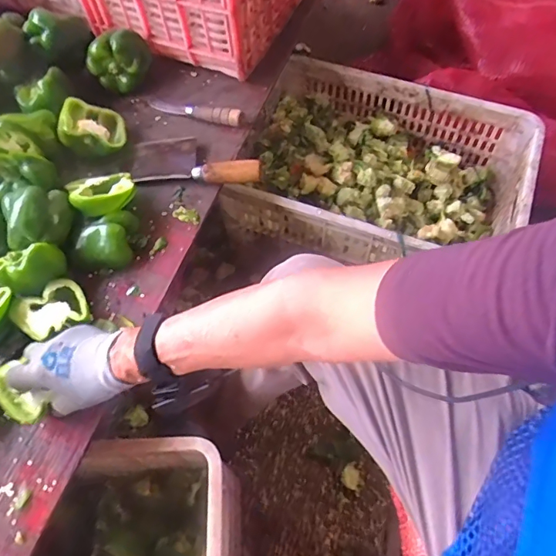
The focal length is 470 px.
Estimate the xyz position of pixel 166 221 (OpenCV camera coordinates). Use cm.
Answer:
(-16.1, -8.2, 68.1)

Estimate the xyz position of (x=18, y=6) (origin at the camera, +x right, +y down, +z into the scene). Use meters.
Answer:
(-0.499, -0.521, 0.906)

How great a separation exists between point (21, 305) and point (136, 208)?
0.661 ft

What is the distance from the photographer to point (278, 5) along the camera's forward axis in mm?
819

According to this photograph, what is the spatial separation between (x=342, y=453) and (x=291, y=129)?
64.0cm

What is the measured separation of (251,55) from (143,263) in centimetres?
40.7

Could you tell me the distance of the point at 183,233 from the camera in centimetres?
66.9

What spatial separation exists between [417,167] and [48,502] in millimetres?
807

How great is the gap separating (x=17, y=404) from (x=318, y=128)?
0.70 m

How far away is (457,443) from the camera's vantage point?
1.544 ft

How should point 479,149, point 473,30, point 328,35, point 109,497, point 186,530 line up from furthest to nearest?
point 328,35, point 473,30, point 479,149, point 109,497, point 186,530

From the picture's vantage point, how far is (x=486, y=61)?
45.25 inches

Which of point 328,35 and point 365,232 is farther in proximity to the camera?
point 328,35

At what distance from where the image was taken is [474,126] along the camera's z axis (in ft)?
2.99

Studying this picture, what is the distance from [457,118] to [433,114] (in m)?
0.05

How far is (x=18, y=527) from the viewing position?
492mm

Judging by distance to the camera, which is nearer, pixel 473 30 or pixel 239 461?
pixel 239 461

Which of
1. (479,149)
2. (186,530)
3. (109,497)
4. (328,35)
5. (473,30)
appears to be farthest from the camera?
(328,35)

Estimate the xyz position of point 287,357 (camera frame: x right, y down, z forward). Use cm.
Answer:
(0.8, 6.9, 40.7)

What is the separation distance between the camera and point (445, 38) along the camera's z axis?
3.999ft

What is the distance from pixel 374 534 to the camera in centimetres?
79.1

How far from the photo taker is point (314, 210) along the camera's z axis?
30.14 inches
